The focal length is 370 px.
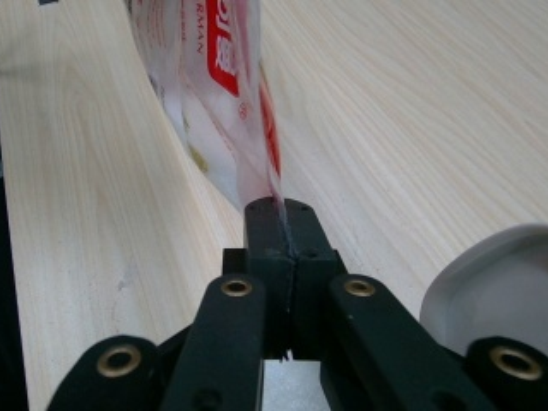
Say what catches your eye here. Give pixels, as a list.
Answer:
- film (223, 95)

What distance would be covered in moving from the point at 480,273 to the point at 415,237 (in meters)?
0.17

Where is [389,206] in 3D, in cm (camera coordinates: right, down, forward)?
(8.6, 0.1, 28.9)

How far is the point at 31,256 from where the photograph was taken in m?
0.25

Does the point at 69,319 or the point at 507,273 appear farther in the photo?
the point at 69,319

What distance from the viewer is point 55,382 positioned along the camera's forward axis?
21.0 centimetres

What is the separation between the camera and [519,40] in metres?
0.40

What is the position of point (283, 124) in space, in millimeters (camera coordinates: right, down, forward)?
(7, -71, 325)

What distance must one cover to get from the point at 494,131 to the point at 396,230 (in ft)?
0.46

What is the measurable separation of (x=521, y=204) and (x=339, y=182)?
13.7cm

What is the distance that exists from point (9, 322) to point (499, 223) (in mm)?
408

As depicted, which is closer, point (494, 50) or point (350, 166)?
point (350, 166)

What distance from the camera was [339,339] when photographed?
0.229 feet

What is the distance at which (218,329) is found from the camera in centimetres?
6.1

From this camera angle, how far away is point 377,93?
351 mm

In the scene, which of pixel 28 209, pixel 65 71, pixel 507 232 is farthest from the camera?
pixel 65 71

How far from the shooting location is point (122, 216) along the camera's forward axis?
0.27 m

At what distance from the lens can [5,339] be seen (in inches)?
11.99
